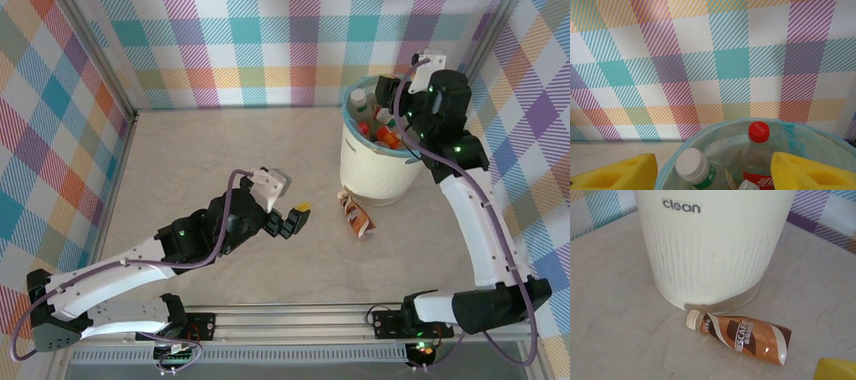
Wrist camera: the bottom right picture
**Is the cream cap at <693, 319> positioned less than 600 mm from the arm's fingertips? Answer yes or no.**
yes

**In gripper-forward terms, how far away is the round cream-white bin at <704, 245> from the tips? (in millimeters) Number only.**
268

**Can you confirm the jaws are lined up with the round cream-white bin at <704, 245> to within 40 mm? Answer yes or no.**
no

